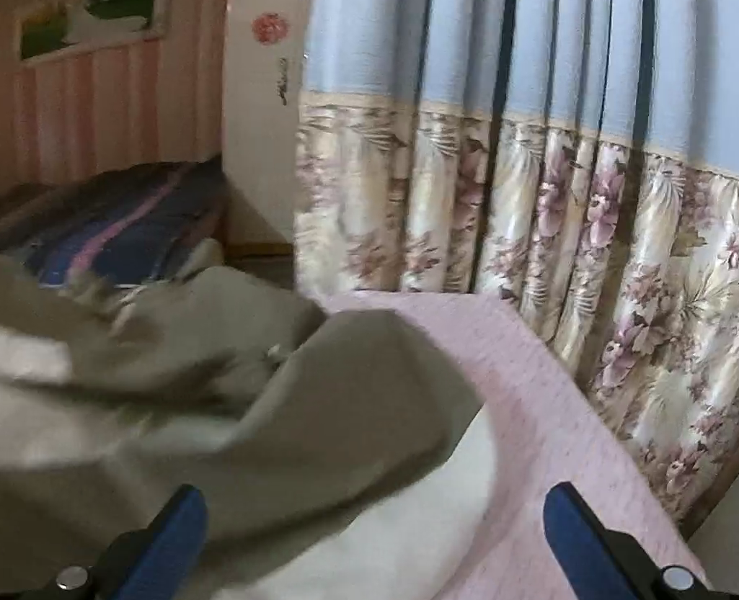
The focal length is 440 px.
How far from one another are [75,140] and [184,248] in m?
2.185

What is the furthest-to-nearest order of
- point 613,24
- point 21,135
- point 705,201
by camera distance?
1. point 21,135
2. point 705,201
3. point 613,24

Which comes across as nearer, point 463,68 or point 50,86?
point 463,68

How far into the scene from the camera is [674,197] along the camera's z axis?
18.15 inches

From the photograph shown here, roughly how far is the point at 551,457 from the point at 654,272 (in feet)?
1.144

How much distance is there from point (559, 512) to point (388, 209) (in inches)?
18.10

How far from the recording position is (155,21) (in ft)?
7.891

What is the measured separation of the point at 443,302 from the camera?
530mm

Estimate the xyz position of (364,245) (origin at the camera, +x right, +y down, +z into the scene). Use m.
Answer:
(-0.006, -0.065, 0.524)

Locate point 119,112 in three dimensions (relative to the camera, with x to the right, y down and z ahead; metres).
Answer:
(-1.781, -1.421, 2.638)

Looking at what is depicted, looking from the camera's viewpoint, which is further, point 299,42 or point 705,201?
point 299,42

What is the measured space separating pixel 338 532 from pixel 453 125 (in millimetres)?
428

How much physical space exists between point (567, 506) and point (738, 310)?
626mm

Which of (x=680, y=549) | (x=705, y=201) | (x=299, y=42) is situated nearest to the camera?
(x=680, y=549)

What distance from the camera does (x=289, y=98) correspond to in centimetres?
232.0

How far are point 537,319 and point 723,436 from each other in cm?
50.4

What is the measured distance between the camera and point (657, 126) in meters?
0.452

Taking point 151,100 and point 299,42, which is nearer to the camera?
point 299,42

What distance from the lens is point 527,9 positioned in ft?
1.390

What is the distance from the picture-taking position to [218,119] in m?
2.822

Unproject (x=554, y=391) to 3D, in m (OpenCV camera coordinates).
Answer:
(0.171, 0.081, 0.380)

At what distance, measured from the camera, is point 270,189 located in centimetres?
253.5

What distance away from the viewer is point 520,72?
0.462 m
